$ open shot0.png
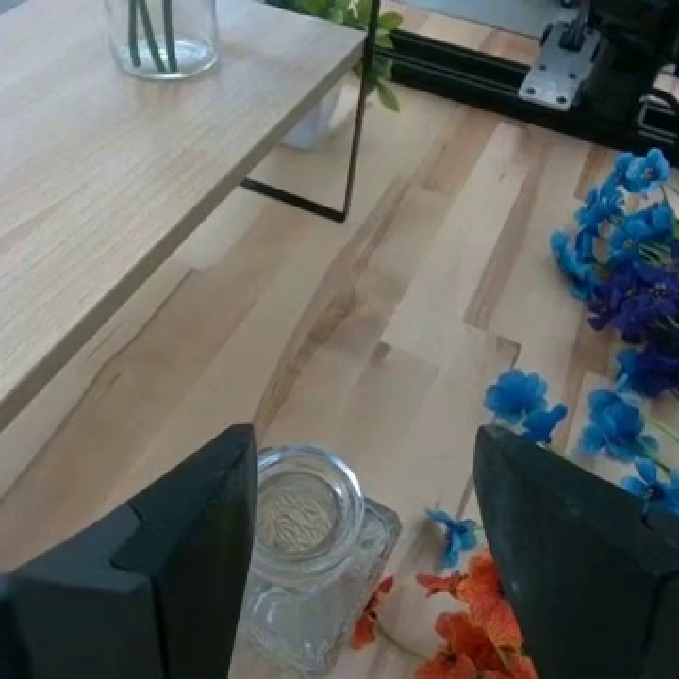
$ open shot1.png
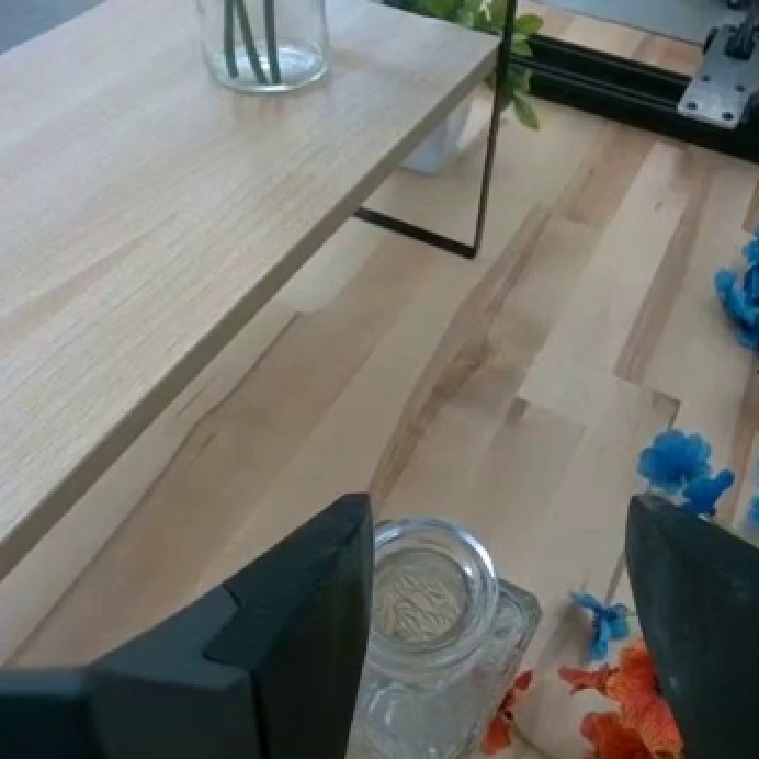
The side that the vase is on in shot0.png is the left.
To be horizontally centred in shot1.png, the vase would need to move right.
